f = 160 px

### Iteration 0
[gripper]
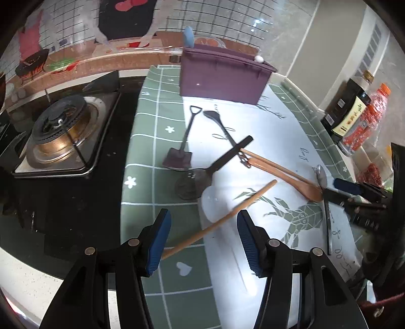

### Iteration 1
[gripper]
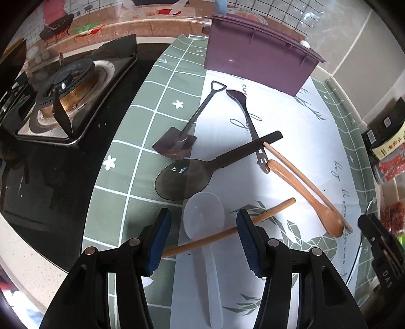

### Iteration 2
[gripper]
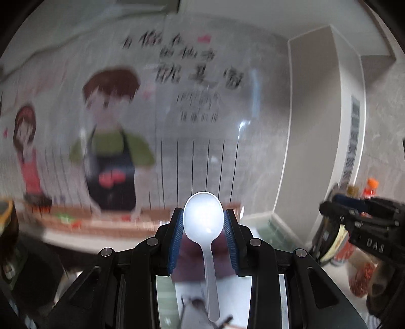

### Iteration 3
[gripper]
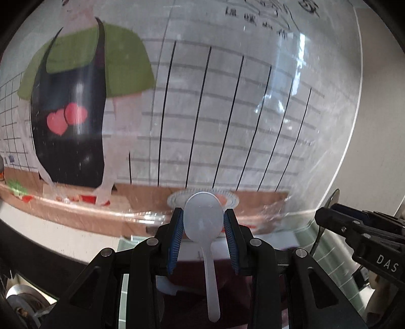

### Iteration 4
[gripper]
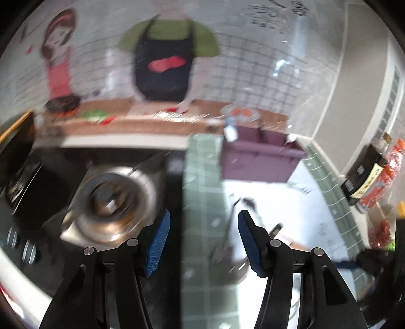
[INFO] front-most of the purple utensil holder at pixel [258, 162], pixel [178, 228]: pixel [178, 228]
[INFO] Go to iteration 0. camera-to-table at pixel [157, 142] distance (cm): 20.4
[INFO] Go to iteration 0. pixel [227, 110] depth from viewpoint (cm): 28.9
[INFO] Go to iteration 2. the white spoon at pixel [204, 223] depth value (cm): 13.0
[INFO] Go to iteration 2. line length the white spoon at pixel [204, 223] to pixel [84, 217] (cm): 49.2
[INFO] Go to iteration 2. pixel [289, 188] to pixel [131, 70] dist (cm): 57.9
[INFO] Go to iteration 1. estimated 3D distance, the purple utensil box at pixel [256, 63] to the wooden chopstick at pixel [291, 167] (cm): 17.4
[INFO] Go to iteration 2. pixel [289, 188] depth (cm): 45.6
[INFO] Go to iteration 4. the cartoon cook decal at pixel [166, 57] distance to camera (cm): 31.1
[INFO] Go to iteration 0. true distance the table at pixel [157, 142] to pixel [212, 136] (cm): 8.7
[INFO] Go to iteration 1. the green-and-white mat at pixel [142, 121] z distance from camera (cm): 15.1
